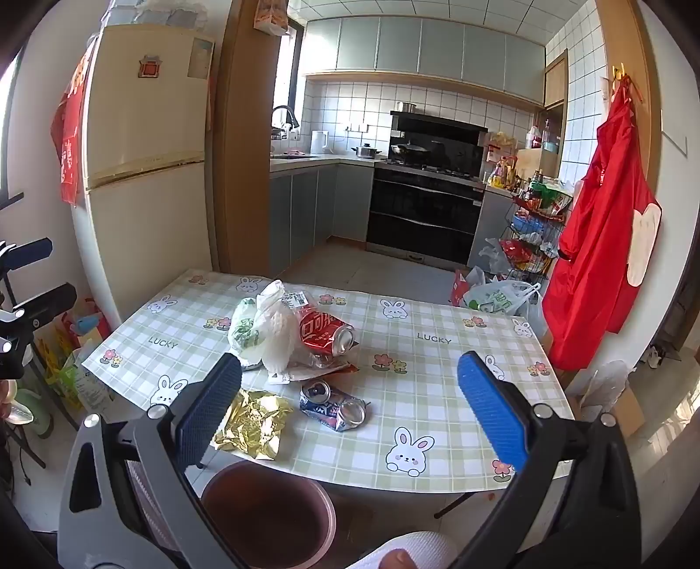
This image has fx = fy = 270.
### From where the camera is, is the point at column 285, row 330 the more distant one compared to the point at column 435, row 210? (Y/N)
N.

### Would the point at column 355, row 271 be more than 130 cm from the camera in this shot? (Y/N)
Y.

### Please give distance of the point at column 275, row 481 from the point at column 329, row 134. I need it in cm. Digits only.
288

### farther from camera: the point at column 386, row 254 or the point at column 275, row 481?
point at column 386, row 254

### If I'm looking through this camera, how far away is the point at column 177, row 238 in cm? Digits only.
80

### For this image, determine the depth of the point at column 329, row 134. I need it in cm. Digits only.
254

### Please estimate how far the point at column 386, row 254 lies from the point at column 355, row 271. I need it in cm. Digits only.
46

